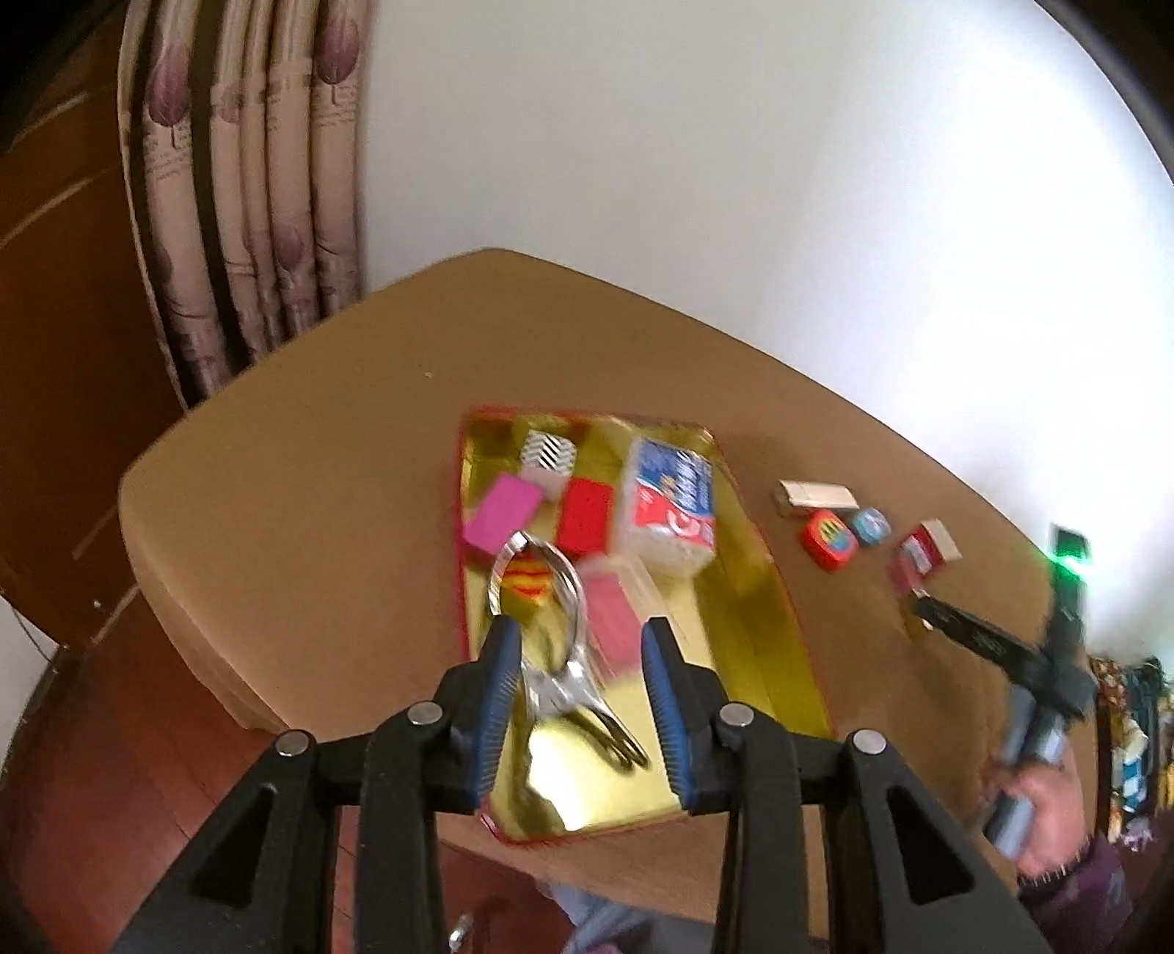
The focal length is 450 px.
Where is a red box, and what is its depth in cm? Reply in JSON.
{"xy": [587, 515], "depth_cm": 27.5}
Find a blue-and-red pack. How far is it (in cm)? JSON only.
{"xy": [668, 508], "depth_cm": 26.8}
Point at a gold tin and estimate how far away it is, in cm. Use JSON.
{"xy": [742, 622], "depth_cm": 25.8}
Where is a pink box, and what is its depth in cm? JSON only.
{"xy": [501, 519], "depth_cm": 25.9}
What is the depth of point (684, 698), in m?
0.083
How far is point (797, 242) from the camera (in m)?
0.427
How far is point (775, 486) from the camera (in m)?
0.375
